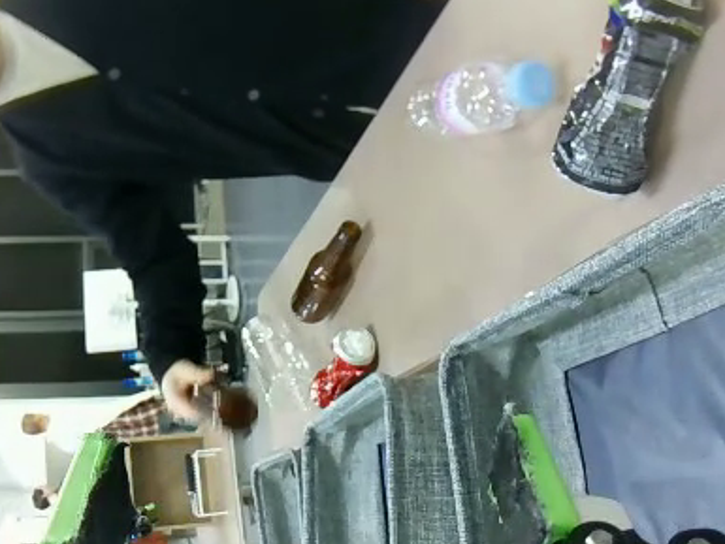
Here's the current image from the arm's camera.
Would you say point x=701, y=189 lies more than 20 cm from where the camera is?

Yep

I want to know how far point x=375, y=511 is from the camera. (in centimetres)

Approx. 74.2 cm

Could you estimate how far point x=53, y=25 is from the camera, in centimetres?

Approx. 75.4 cm

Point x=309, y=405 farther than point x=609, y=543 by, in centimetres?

Approx. 91.9 cm

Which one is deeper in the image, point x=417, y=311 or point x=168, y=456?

Point x=168, y=456

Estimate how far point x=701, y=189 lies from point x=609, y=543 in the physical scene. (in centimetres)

Approx. 30.5 cm

